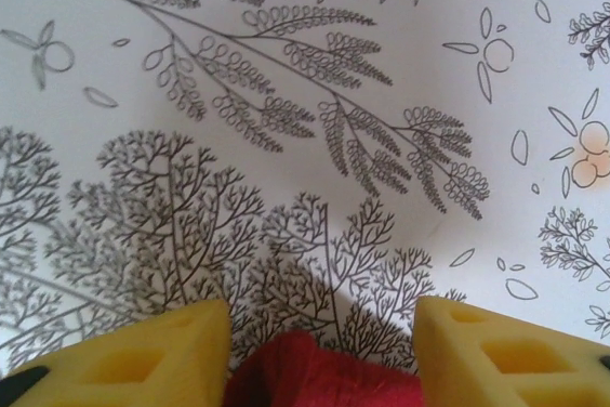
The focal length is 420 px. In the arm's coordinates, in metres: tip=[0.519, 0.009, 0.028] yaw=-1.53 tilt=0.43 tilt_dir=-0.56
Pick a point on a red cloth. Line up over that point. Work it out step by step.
Red cloth: pixel (294, 380)
Going straight down, the gripper lands at: (314, 303)
Gap right in the image ~ -0.006 m
Gap up in the image ~ -0.011 m
Image right, in the arm's axes = (cos(yaw), sin(yaw)) = (cos(-1.53), sin(-1.53)) = (0.041, -0.999)
Image up, in the arm's axes = (-sin(yaw), cos(yaw)) = (0.999, 0.041)
Move = gap right * image right + gap up * image up = -0.006 * (0.041, -0.999) + (-0.011) * (0.999, 0.041) = (-0.011, 0.006) m
New position = tip + move = (0.519, 0.009) + (-0.011, 0.006) = (0.508, 0.015) m
Distance to move = sqrt((-0.011)**2 + 0.006**2) = 0.013 m
Lined up already (within 0.02 m)? 0.013 < 0.02, so yes
